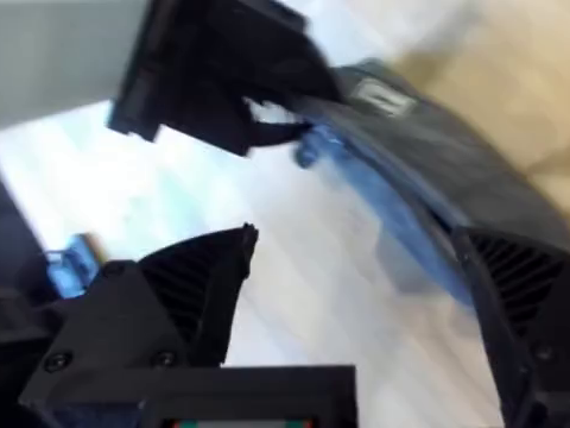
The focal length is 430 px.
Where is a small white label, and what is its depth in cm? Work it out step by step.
Position in the image: (373, 90)
Edge pixels: (357, 84), (409, 111)
Size in the image = √((409 − 357)² + (111 − 84)²) = 59 px
Real size ≈ 4.1 cm
Depth = focal length × real size / size in the image = 430 × 4.1 / 59 = 29.9 cm
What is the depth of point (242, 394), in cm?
9.6
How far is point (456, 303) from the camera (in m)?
0.331
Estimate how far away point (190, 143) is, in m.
0.436
